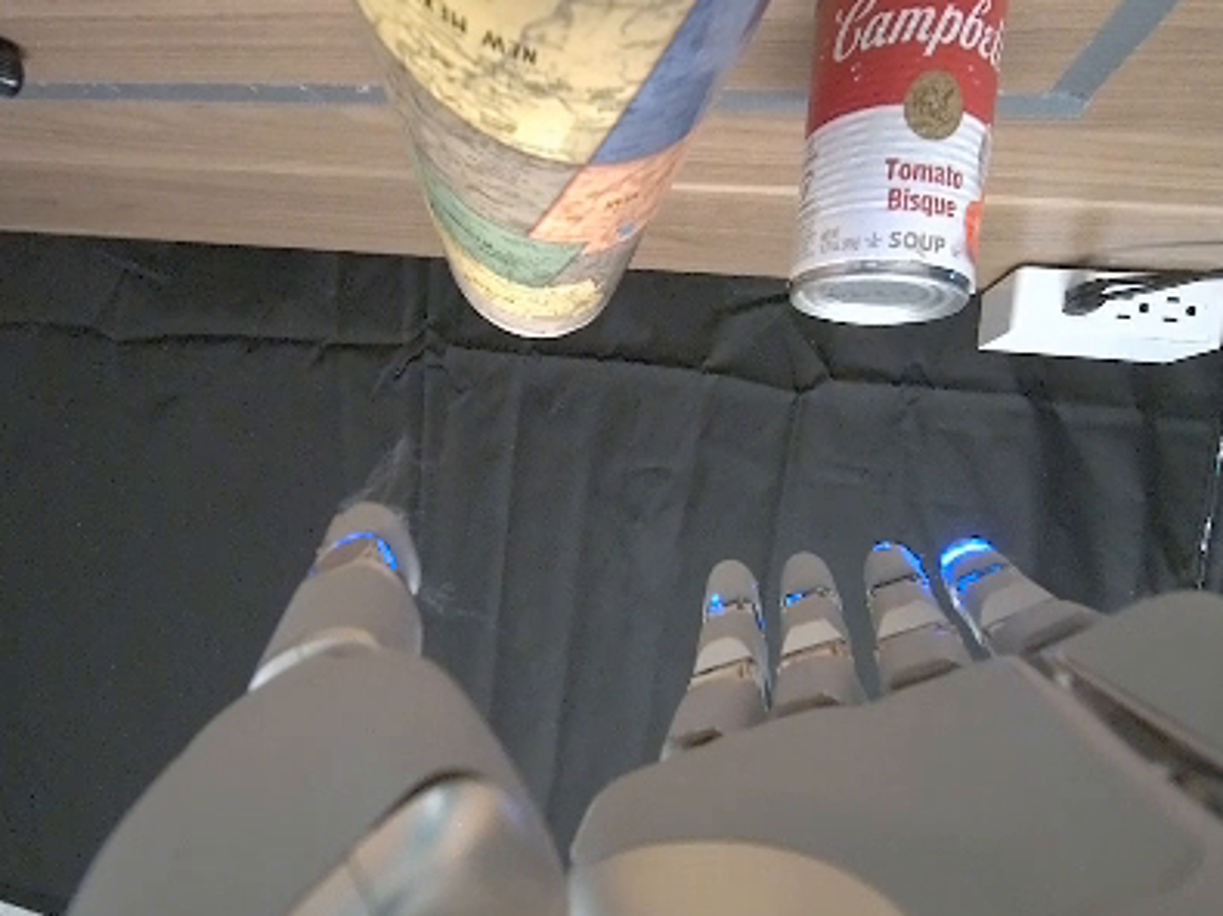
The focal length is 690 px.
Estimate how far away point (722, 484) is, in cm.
70.5
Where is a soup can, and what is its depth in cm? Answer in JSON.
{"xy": [896, 131], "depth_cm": 22.8}
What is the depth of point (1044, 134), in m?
0.328
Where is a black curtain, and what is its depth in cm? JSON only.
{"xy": [181, 471], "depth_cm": 83.6}
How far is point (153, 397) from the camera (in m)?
0.825
